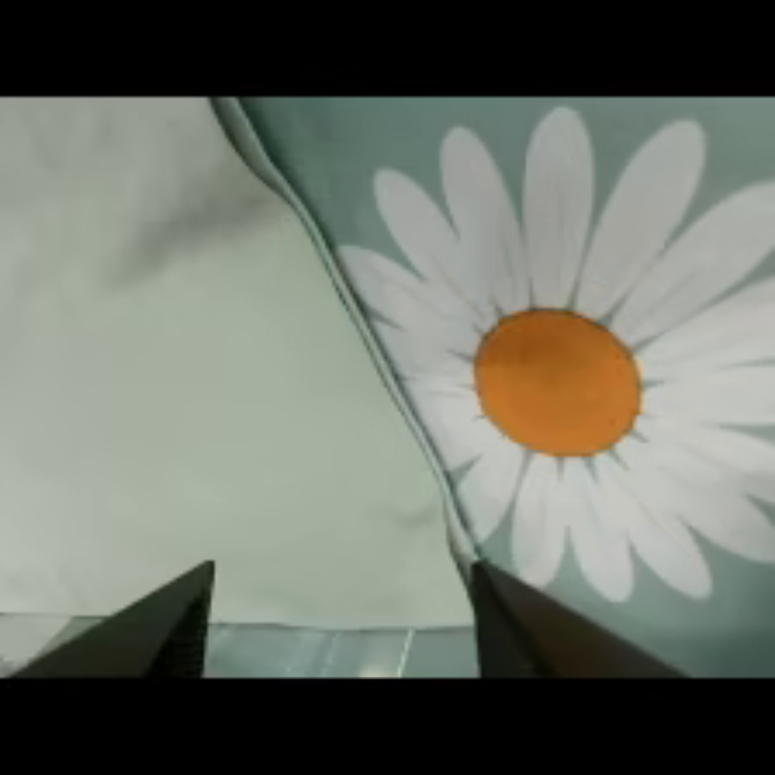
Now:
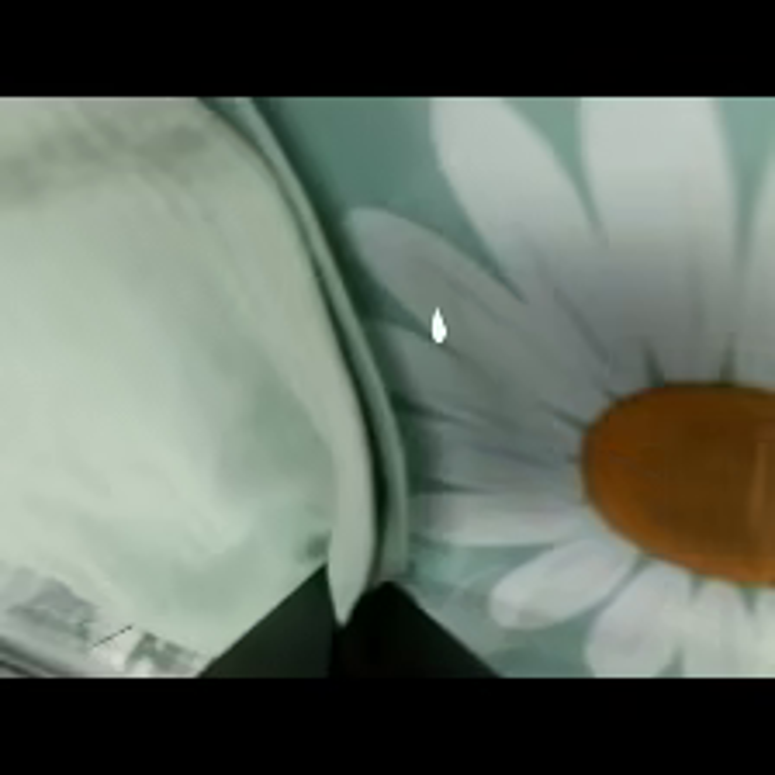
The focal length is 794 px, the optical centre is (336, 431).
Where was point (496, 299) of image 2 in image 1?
[414, 285]
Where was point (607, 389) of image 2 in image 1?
[478, 329]
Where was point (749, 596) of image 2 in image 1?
[590, 466]
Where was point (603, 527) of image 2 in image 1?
[500, 435]
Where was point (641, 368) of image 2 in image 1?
[492, 312]
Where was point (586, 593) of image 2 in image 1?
[504, 497]
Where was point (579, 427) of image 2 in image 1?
[469, 360]
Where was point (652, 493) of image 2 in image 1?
[517, 398]
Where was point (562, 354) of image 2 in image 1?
[452, 313]
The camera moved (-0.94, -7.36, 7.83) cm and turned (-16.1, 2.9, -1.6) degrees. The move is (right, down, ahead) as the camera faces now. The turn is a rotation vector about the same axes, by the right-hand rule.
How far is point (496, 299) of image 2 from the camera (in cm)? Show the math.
Match in image 1: (414, 285)
Lens distortion: small
Corrected for the turn = (414, 285) rotated by (16.1, -2.9, 1.6) degrees = (387, 38)
Parallax in y = 38 - 299 = -261 px
Pixels from centre = 38 - 431 = -393 px
Depth = (focal length × move down - pixels from centre × move ahead) / parallax = (794 × (-7.36) - (-393) × 7.83) / (-261) = (-5843.84 - (-3077.19)) / (-261) = -2766.65 / (-261) = 10.6 cm
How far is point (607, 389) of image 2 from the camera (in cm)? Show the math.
Match in image 1: (478, 329)
Lens distortion: small
Corrected for the turn = (478, 329) rotated by (16.1, -2.9, 1.6) degrees = (452, 93)
Parallax in y = 93 - 389 = -296 px
Pixels from centre = 93 - 431 = -338 px
Depth = (focal length × move down - pixels from centre × move ahead) / parallax = (794 × (-7.36) - (-338) × 7.83) / (-296) = (-5843.84 - (-2646.54)) / (-296) = -3197.3 / (-296) = 10.8 cm
